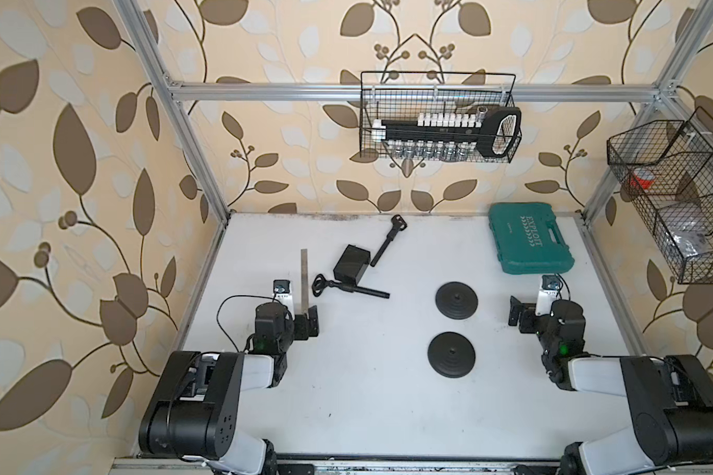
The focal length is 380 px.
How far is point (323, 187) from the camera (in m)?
1.180
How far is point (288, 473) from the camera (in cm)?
76.0
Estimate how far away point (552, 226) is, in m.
1.161
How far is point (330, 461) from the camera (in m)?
0.798
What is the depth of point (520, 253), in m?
1.088
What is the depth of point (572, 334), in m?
0.721
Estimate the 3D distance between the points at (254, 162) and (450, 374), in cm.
79.2
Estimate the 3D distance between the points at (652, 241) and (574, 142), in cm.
41.9
